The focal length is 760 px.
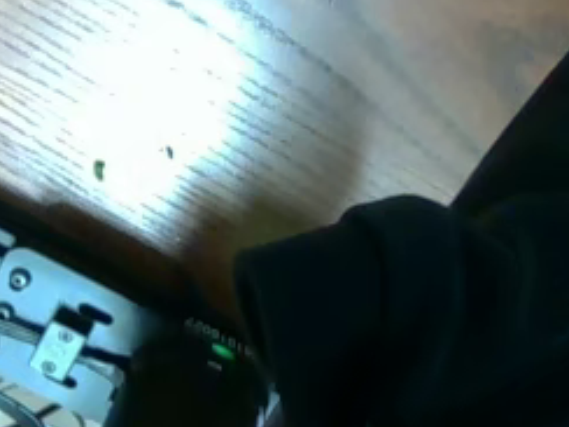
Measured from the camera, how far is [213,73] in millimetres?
313

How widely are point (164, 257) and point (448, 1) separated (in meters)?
0.170

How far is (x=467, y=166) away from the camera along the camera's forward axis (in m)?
0.322

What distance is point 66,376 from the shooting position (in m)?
0.337

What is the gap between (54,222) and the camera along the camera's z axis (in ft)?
1.149

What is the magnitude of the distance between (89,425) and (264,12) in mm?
189

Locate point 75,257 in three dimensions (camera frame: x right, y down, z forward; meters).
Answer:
(-0.090, 0.019, 0.338)

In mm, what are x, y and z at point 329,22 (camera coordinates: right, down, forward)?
(19, -77, 299)

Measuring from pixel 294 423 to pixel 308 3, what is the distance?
0.236 m

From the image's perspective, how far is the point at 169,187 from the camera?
1.108ft

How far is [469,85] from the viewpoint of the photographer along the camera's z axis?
12.02 inches

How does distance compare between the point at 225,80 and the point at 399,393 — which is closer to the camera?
the point at 399,393

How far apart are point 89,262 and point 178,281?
0.136 ft

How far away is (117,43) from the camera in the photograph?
311 millimetres

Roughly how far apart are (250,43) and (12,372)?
0.167 metres

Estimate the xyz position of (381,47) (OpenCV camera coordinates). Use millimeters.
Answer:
(39, -67, 302)

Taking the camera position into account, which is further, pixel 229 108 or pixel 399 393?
pixel 229 108

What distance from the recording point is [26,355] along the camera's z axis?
33.7 centimetres

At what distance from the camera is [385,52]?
0.994ft
